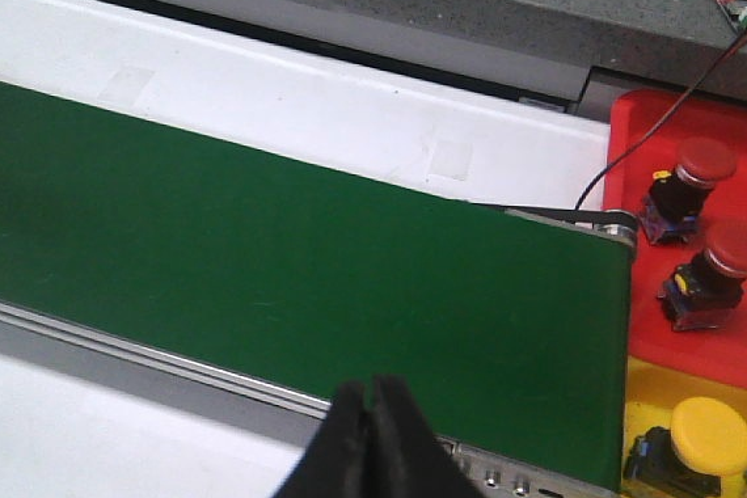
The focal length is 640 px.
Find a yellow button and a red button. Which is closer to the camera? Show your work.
Yellow button: at (712, 438), depth ≈ 30.3 cm
Red button: at (705, 157), depth ≈ 41.6 cm
Compare the depths: 30.3 < 41.6
Closer to the camera: yellow button
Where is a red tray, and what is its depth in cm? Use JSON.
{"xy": [743, 354], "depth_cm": 41.7}
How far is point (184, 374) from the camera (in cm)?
32.8
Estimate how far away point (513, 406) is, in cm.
31.5
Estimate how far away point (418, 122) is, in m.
0.538
